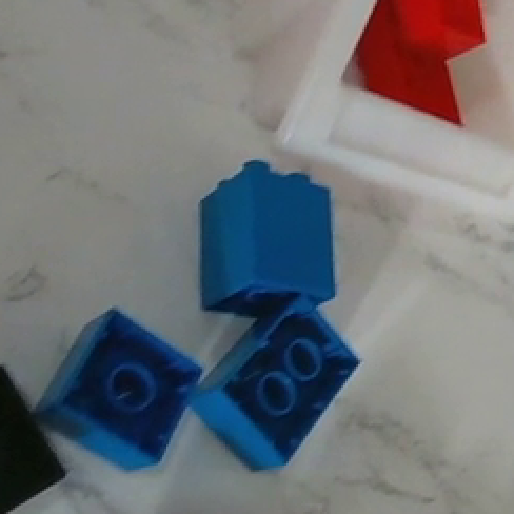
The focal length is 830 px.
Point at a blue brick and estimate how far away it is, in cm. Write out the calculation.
Position in the image: (123, 386)
Edges: (66, 359), (178, 422)
Size in the image = sqrt((178 - 66)^2 + (422 - 359)^2) = 129 px
Actual size: about 3.4 cm
Distance from the camera = focal length * actual size / size in the image = 830 * 3.4 / 129 = 21.9 cm
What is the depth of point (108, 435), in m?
0.211
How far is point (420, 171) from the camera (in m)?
0.301
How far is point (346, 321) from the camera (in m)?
0.306
